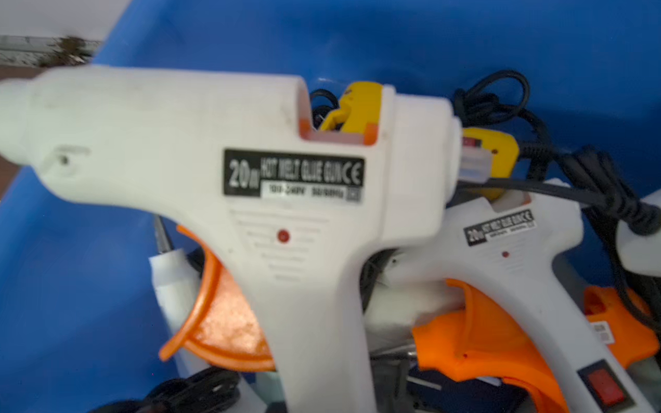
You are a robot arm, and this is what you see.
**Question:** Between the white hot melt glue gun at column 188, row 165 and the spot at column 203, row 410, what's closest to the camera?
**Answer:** The white hot melt glue gun at column 188, row 165.

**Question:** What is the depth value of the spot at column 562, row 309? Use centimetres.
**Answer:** 14.1 centimetres.

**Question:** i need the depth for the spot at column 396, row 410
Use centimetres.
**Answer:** 8.5 centimetres.

